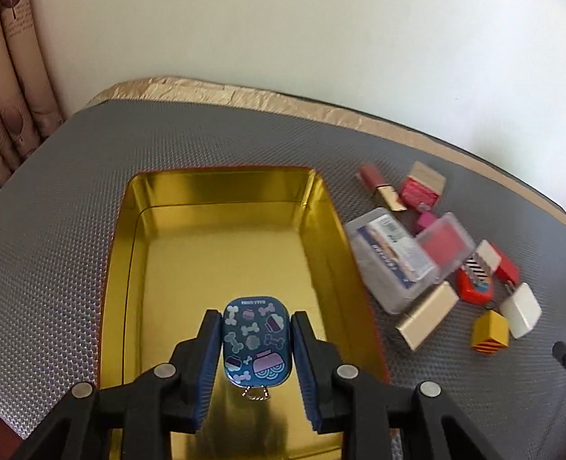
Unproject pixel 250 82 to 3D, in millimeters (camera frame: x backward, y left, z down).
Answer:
(-474, 55, -277)

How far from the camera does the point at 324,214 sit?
0.256 metres

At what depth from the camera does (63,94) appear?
527 millimetres

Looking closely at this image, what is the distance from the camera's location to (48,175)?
0.955ft

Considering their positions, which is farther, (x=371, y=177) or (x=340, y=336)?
(x=371, y=177)

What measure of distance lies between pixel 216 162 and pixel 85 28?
1.822 ft

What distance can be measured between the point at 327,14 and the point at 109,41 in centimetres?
48.6

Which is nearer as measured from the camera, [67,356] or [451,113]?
[67,356]

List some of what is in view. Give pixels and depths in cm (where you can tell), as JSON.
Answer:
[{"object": "clear plastic box", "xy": [388, 257]}, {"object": "pink-lidded case", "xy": [447, 242], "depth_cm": 27.3}, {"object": "small blue tin", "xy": [255, 346], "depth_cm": 10.4}, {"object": "gold bar box", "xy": [426, 313], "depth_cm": 22.7}, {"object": "gold tray", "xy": [214, 257], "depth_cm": 25.2}]

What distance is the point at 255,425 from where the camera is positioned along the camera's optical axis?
17.1cm

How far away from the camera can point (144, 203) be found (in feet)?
0.851

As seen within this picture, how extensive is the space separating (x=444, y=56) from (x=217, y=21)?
15.00 inches

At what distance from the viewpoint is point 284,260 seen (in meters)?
0.262

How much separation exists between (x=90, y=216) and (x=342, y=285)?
27.1 centimetres

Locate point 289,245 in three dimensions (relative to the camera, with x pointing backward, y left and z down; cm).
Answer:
(-27.2, -0.6, 1.5)

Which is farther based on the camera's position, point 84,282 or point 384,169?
point 384,169

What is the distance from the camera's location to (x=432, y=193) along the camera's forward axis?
30.1 centimetres

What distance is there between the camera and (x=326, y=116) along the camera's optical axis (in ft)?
1.420
